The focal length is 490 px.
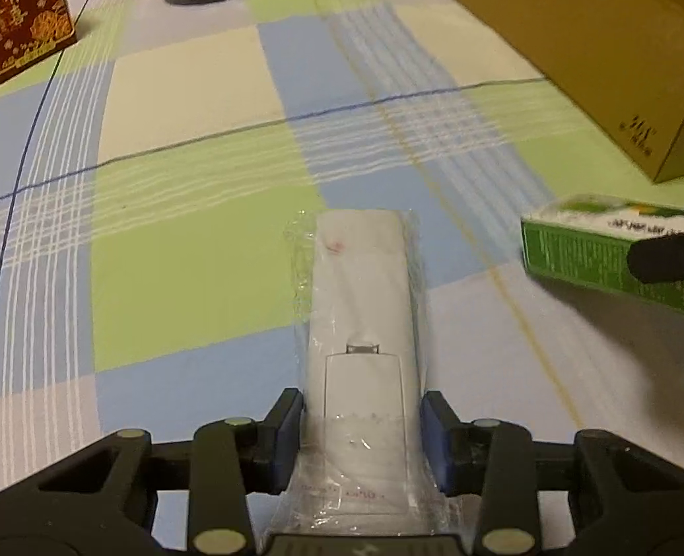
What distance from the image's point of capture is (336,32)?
0.428 metres

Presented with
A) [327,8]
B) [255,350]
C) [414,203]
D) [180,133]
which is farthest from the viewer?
[327,8]

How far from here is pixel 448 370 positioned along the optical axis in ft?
0.738

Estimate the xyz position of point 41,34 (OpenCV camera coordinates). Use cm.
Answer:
(-32.2, -25.7, 40.4)

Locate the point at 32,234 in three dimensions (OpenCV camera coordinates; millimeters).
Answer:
(-208, -29, 282)

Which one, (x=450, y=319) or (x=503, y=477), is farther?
(x=450, y=319)

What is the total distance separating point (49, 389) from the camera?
0.712 feet

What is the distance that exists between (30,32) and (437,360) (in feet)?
1.653

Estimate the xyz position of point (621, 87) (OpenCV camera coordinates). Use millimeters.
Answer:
(207, -143, 305)

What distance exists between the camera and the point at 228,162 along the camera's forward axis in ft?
1.039

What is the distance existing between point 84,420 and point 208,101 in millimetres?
258

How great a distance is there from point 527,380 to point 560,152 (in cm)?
18.8

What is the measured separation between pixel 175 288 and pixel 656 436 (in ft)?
0.858

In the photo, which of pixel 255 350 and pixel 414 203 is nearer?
pixel 255 350

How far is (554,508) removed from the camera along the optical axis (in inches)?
6.94

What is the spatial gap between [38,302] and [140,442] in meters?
0.212

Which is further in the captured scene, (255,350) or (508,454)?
(255,350)

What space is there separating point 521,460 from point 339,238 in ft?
0.433

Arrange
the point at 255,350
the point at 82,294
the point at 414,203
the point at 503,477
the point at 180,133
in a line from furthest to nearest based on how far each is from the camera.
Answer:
the point at 180,133
the point at 414,203
the point at 82,294
the point at 255,350
the point at 503,477

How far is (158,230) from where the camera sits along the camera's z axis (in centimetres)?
28.1

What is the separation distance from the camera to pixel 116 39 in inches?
17.36

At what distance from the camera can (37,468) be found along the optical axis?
0.192 metres

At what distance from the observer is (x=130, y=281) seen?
0.258 m
